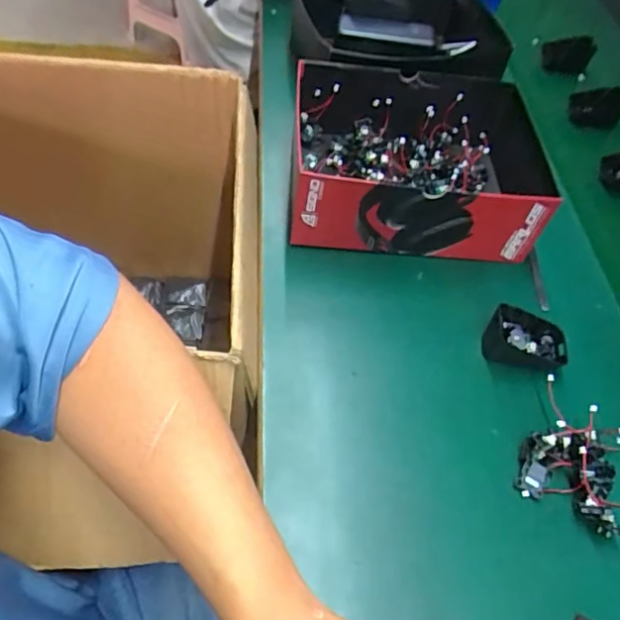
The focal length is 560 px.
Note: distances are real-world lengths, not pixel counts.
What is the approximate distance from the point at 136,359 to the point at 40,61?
0.43 m

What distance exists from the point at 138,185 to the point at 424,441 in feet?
1.59

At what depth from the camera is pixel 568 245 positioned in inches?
21.90

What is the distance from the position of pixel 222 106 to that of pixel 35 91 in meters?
0.20

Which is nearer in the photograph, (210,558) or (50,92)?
(210,558)

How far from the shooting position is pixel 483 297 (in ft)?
1.74

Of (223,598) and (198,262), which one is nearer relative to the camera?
(223,598)

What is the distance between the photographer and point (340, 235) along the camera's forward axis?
530mm

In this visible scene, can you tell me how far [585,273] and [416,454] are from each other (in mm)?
259

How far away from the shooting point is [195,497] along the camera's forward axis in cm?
31.8

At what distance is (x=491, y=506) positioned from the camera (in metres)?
0.41

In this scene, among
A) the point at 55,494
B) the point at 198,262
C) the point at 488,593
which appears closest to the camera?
the point at 488,593

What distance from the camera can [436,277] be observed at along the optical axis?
21.49 inches

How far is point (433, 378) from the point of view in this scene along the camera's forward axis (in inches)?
18.77

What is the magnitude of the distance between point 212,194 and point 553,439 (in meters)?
0.51

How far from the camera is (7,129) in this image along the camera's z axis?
2.076 feet

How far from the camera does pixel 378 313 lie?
20.01 inches

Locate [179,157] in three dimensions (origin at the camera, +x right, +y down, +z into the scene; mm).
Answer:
(-161, -188, 689)

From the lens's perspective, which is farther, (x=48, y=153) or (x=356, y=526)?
(x=48, y=153)

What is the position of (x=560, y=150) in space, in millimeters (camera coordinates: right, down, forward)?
(333, -213, 741)

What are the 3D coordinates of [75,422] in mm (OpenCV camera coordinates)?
(-139, 67, 330)

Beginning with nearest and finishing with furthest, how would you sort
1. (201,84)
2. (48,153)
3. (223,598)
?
(223,598), (201,84), (48,153)

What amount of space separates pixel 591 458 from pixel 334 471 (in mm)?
196
